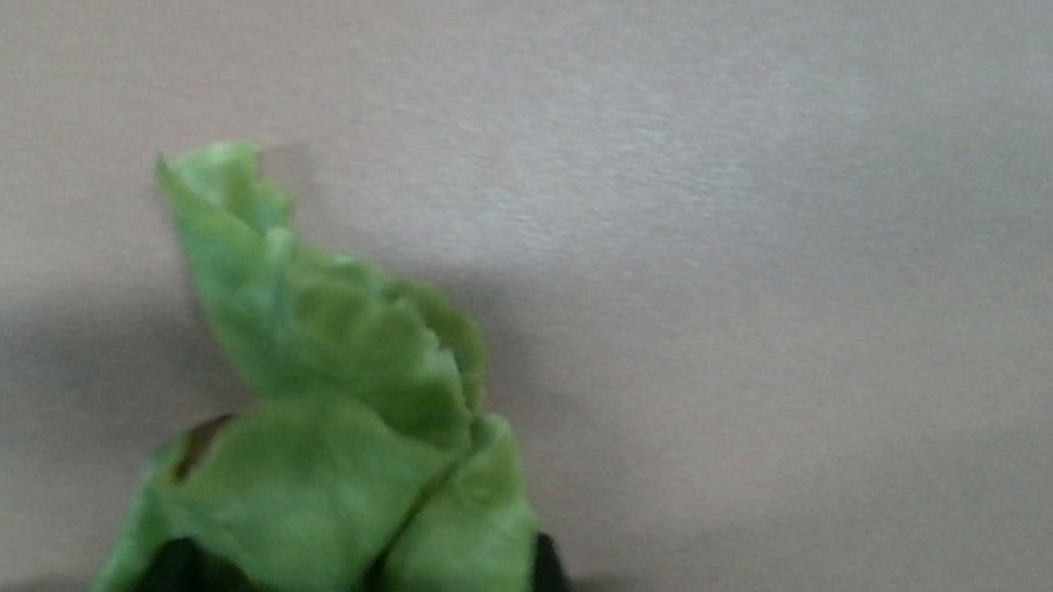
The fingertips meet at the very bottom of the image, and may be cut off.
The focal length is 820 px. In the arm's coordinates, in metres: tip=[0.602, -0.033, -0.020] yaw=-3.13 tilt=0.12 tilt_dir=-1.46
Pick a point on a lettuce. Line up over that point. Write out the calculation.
Lettuce: pixel (357, 512)
Spot straight below the gripper: (358, 569)
Gap right in the image ≈ 0.003 m
Gap up in the image ≈ 0.024 m
Image right, in the arm's axes = (cos(yaw), sin(yaw)) = (cos(-3.13), sin(-3.13)) = (-1.000, -0.012)
Image up, in the arm's axes = (-sin(yaw), cos(yaw)) = (0.012, -1.000)
Move = gap right · image right + gap up · image up = 0.003 · (-1.000, -0.012) + 0.024 · (0.012, -1.000) = (-0.003, -0.024) m
New position = tip + move = (0.602, -0.033) + (-0.003, -0.024) = (0.599, -0.057) m
Distance to move = √((-0.003)² + (-0.024)²) = 0.024 m
Lined up before the move (within 0.02 m)? 0.024 ≥ 0.02, so no
